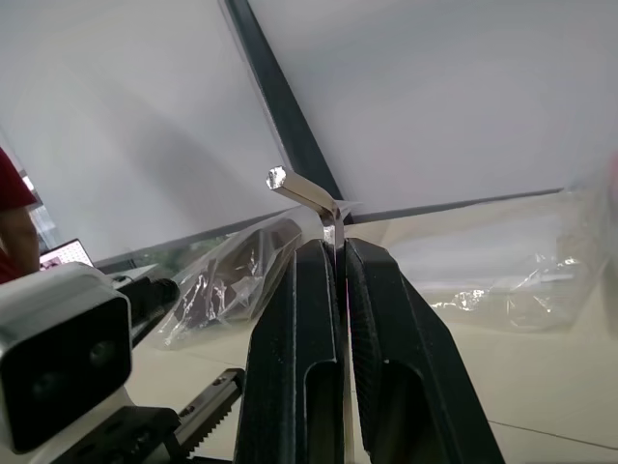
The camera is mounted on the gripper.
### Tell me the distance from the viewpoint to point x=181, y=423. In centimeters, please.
Looks like 14.4 centimeters.

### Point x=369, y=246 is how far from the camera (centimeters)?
Somewhere near 8.7 centimeters.

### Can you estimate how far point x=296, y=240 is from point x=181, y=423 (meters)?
I get 0.409 meters.

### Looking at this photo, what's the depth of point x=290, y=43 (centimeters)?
75.9 centimeters from the camera.

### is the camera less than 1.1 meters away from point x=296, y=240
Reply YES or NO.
YES

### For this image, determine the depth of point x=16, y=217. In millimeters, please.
Its depth is about 898 millimeters.

